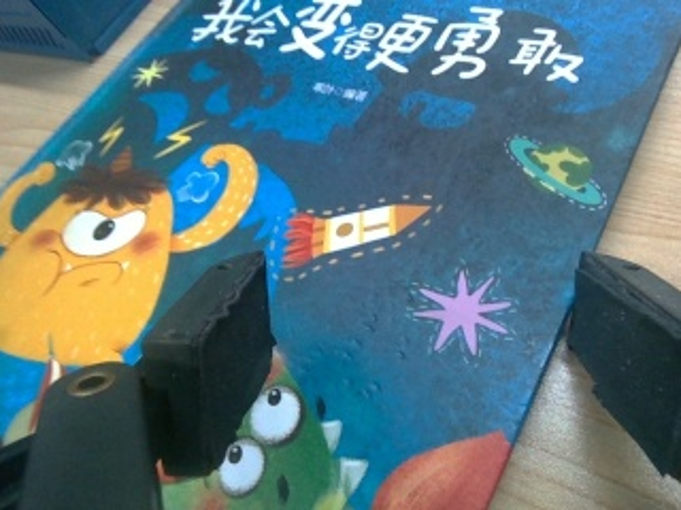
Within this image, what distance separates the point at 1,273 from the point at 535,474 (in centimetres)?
18.5

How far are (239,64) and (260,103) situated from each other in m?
0.03

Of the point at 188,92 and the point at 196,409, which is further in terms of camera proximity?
the point at 188,92

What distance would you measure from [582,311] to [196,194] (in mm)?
124

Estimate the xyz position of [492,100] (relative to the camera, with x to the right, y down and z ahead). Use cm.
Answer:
(4.7, -4.7, 13.8)

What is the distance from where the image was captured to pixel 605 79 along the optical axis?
12.8 centimetres

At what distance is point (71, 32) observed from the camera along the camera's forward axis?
23.8 cm

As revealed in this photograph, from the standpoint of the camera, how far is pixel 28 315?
158 millimetres

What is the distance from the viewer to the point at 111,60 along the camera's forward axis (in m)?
0.24

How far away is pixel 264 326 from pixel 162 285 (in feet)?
0.21

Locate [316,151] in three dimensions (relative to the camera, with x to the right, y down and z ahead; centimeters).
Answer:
(-0.8, -3.3, 15.1)

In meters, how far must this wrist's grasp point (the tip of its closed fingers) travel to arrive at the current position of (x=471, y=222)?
0.02

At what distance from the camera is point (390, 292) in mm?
118

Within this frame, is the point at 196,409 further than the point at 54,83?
No

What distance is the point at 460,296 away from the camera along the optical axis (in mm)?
111

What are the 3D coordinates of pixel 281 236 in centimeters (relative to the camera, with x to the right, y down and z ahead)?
(-1.7, -0.5, 13.8)

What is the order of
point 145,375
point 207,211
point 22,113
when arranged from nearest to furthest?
point 145,375
point 207,211
point 22,113

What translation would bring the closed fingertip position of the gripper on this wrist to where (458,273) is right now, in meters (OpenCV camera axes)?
(0.011, -0.002, 0.003)

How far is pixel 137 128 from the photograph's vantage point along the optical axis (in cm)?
19.1

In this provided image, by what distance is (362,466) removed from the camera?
10.0cm

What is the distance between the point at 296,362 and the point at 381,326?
0.02m

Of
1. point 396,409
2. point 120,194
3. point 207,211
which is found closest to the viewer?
point 396,409

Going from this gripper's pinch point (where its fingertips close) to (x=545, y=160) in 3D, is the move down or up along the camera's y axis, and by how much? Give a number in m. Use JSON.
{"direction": "up", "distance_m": 0.032}

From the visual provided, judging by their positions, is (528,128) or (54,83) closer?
(528,128)

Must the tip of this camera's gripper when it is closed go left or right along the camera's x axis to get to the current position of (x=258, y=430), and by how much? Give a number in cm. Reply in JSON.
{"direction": "left", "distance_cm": 3.8}

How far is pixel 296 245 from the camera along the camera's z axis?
135mm

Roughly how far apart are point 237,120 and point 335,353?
101 millimetres
